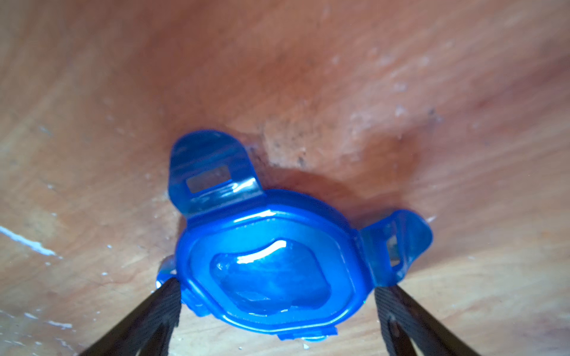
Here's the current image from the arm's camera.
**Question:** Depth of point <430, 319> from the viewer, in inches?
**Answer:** 2.6in

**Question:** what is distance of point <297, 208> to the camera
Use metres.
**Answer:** 0.070m

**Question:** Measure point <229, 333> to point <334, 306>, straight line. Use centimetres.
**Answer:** 8.3cm

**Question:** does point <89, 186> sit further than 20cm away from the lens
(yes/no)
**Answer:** no

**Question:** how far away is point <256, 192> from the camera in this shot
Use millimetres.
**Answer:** 70mm

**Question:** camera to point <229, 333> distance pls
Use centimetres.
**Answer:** 13.2cm

